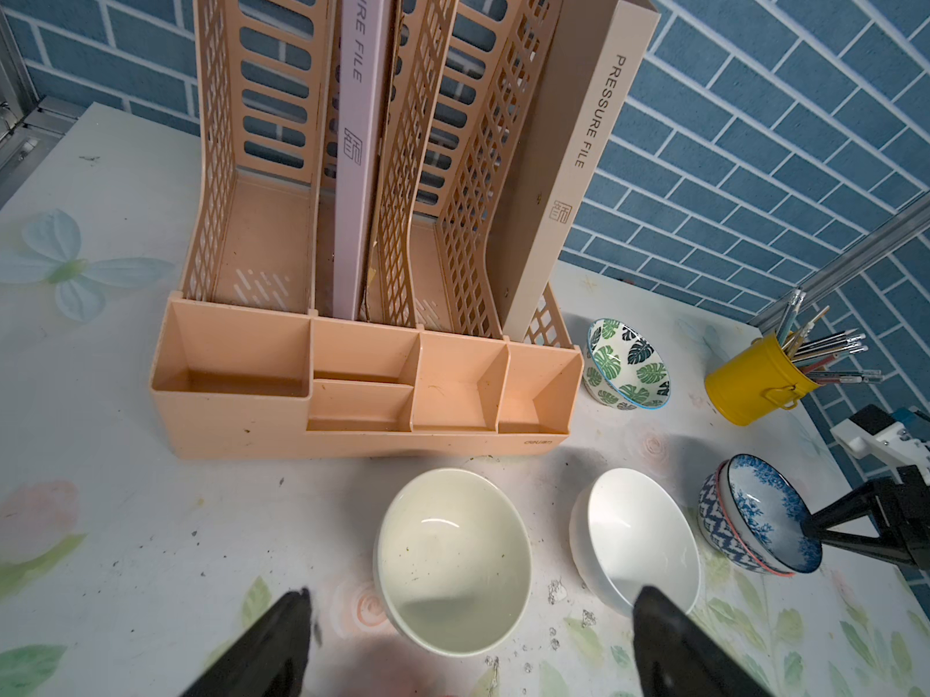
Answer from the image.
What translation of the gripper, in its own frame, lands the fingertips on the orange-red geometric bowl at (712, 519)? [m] 0.256 m to the right, 0.238 m down, 0.241 m forward
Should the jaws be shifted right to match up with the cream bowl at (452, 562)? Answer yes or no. no
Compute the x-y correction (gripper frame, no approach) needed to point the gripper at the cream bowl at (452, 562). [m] 0.017 m to the left, 0.187 m down
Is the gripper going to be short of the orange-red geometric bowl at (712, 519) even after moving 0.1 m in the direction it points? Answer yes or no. yes
